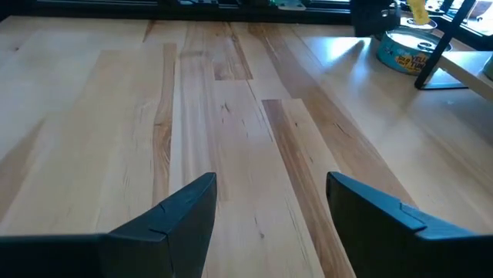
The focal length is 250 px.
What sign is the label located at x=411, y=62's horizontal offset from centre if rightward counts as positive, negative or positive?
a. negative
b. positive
b
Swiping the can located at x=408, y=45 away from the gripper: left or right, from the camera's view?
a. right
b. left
a
